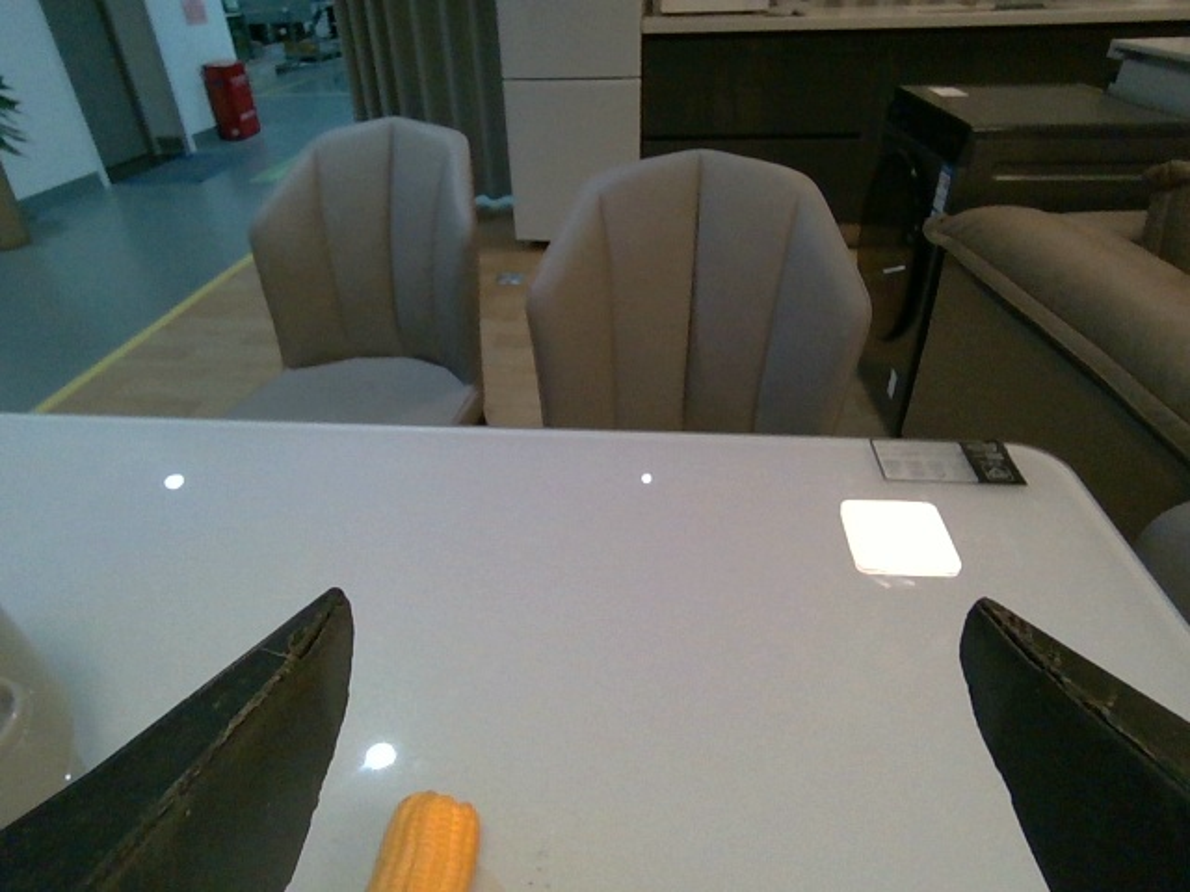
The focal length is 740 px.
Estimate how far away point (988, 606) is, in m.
0.096
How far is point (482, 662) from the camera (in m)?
0.550
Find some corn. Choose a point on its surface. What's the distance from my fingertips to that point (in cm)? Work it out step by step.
Where the fingertips would meet: pixel (653, 620), depth ≈ 10.0 cm
Corn: pixel (432, 837), depth ≈ 37.6 cm
Forward = object depth − fingertip depth = 37.6 − 10.0 = 27.6 cm
Right of the fingertips ≈ -9.1 cm
Down from the fingertips ≈ 17.3 cm
Straight-line distance = √(forward² + right² + down²) = √(27.6² + (-9.1)² + 17.3²) = 33.8 cm
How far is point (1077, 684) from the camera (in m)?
0.080
